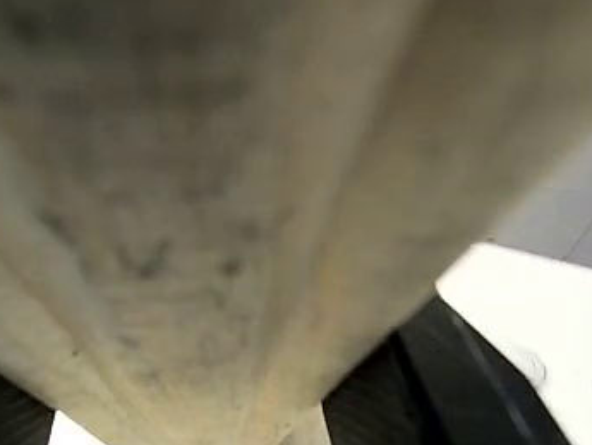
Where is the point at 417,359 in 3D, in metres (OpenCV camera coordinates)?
(0.014, 0.016, 0.067)

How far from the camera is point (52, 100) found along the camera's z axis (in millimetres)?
35

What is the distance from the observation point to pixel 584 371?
15.58 inches

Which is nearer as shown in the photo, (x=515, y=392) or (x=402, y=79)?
(x=402, y=79)

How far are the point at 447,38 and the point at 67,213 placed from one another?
33mm

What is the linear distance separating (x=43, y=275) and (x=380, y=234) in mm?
34

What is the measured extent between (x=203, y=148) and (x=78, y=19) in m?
0.013

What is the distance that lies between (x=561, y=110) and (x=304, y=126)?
0.020m

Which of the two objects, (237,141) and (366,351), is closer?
(237,141)

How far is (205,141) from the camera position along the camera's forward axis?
4.0 cm

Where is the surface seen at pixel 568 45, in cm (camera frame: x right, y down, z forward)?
(1.9, -1.3, 4.1)

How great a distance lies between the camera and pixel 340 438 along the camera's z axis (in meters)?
0.083

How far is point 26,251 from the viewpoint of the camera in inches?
1.84

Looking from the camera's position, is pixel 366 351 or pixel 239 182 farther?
pixel 366 351

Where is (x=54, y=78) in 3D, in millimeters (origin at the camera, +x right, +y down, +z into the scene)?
(-17, -10, 34)

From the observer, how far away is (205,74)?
3.6 centimetres

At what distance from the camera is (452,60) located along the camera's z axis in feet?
0.133

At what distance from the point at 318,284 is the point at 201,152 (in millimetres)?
24

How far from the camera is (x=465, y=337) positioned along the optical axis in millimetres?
71

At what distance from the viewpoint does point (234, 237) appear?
4.9 centimetres
